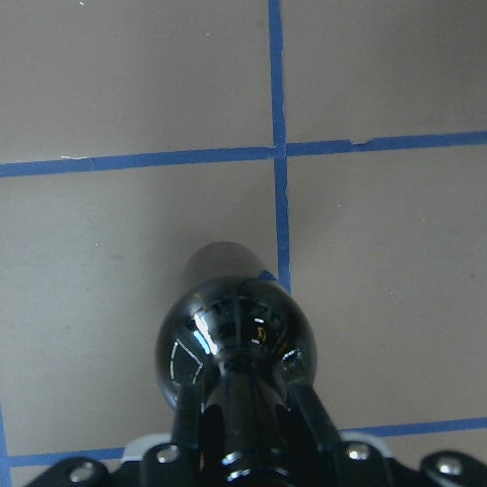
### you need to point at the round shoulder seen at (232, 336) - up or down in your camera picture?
up

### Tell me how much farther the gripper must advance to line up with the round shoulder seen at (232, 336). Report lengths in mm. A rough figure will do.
~30 mm

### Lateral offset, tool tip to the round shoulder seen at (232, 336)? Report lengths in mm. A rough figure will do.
left: 3 mm

